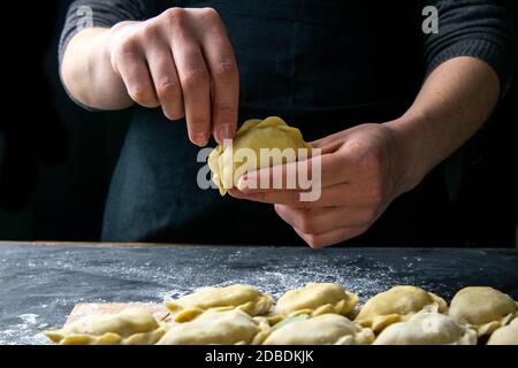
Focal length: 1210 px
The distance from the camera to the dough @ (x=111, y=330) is 885 millimeters.
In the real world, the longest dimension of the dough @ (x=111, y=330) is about 85 millimeters.
